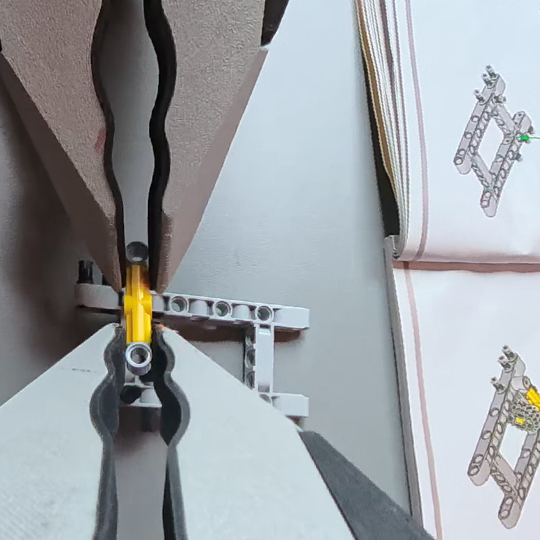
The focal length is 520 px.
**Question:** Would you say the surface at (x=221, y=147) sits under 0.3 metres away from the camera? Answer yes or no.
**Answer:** Yes.

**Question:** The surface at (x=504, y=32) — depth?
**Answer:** It's 0.269 metres away.

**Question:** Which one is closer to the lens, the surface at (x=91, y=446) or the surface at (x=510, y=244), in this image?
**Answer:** the surface at (x=91, y=446)

